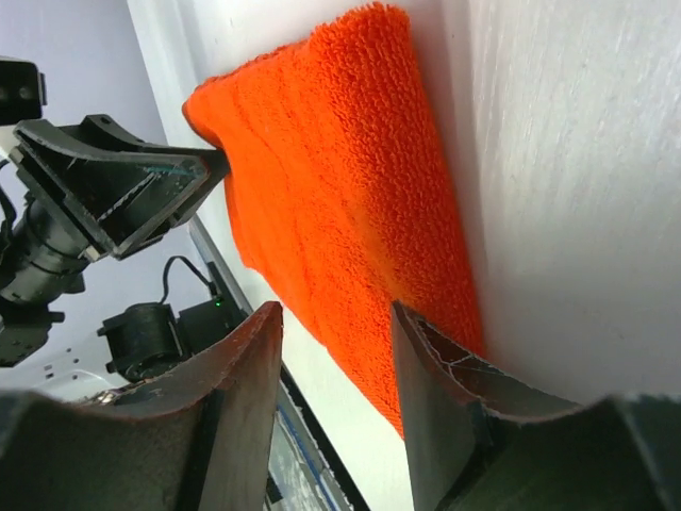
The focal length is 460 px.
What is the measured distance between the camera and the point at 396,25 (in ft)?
0.35

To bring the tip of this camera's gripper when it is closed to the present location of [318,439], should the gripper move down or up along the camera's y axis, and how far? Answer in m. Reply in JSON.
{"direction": "down", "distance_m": 0.137}

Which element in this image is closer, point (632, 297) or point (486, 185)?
point (632, 297)

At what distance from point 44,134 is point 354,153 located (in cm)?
25.1

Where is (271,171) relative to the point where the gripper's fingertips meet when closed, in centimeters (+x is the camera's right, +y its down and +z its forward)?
(-2.9, -5.5, 5.6)

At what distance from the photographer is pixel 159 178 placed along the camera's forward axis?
0.938 ft

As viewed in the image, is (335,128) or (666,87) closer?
(666,87)

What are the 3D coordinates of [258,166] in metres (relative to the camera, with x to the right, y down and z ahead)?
(-0.040, -0.043, 0.224)

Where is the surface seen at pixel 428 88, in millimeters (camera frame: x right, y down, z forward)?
(22, -41, 113)

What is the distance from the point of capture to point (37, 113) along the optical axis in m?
0.32

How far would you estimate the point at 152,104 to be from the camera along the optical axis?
72.5 cm

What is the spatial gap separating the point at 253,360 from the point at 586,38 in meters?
0.09

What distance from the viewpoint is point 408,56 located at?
0.11m

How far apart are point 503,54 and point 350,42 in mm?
38

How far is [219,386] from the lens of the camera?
0.08 meters

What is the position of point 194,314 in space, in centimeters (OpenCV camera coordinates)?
(-18.3, 7.4, 57.5)

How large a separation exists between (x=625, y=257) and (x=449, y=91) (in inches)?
2.08

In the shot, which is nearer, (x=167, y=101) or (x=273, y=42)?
(x=273, y=42)

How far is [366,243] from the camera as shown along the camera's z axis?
14.3 centimetres

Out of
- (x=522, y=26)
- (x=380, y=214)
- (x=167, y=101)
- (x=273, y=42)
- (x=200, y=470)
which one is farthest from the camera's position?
(x=167, y=101)

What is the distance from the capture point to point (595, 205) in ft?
0.27

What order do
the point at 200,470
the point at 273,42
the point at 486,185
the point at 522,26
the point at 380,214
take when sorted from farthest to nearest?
the point at 273,42, the point at 380,214, the point at 486,185, the point at 522,26, the point at 200,470

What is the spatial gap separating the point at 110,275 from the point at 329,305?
763 mm

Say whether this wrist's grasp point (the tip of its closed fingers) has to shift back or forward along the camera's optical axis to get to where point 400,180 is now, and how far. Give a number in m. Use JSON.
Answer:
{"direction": "back", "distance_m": 0.031}

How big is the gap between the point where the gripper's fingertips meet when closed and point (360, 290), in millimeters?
15

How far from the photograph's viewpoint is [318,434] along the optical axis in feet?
1.26

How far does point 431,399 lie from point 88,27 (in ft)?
2.47
